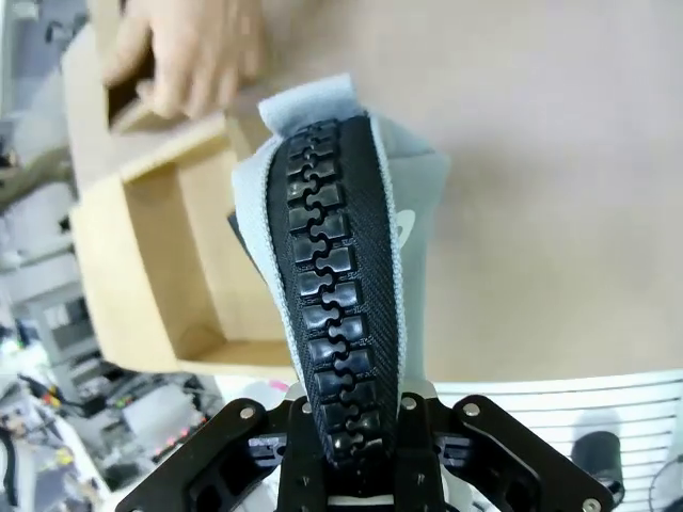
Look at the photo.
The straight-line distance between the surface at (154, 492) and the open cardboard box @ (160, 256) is 0.386 metres.
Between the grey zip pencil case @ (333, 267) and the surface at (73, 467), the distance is 2.562 metres.
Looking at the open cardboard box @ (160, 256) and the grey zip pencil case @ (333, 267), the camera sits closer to the grey zip pencil case.
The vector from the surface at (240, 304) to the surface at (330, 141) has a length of 0.400 metres.
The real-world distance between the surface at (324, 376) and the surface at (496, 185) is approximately 0.256 metres.
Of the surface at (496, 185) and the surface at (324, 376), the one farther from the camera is the surface at (496, 185).
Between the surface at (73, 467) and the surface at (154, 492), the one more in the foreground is the surface at (154, 492).
